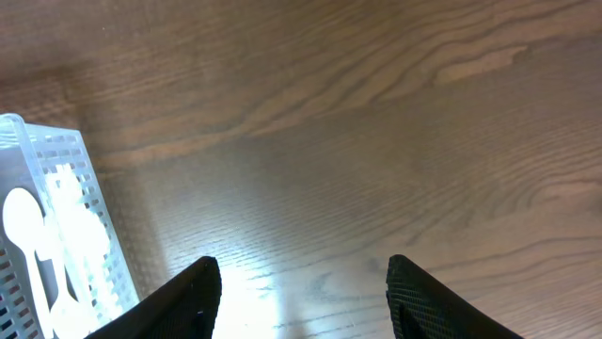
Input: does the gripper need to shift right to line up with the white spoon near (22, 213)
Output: Nope.
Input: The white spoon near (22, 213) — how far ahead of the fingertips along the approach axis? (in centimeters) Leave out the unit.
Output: 19.7
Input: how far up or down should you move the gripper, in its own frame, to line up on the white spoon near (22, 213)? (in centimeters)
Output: down 10.5
